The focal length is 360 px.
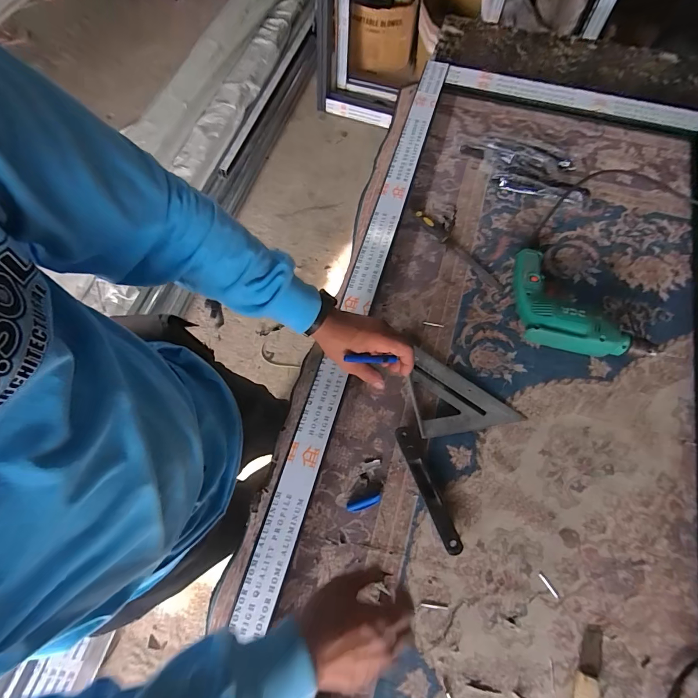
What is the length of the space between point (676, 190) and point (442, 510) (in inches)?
32.64

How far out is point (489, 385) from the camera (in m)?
0.621

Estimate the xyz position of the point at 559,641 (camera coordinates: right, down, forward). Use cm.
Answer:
(29.3, 40.7, 49.9)

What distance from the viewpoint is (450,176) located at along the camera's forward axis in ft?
2.553

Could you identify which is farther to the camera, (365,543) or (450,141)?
(450,141)

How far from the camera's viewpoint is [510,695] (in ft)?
1.572

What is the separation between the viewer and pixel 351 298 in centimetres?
65.0

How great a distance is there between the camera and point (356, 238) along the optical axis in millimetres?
773

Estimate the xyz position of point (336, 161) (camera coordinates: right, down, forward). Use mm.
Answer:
(-62, -927, 1772)

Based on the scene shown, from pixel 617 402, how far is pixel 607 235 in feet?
1.139

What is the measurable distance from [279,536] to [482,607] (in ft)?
1.017

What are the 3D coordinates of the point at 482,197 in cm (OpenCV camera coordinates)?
(28.1, -32.0, 75.4)

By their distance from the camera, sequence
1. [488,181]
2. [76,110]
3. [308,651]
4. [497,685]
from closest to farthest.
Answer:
[76,110]
[308,651]
[497,685]
[488,181]

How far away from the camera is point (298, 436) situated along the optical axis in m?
0.561

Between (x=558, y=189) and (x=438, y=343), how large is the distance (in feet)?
1.407

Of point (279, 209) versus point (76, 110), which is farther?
point (279, 209)

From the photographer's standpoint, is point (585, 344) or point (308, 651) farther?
point (585, 344)

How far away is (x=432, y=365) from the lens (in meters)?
0.626

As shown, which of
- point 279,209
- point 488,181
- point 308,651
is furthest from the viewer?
point 279,209

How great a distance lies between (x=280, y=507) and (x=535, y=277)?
577 millimetres

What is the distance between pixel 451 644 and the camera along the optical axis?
49.7cm

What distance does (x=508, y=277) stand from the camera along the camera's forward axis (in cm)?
69.5

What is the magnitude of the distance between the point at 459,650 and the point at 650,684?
0.840ft
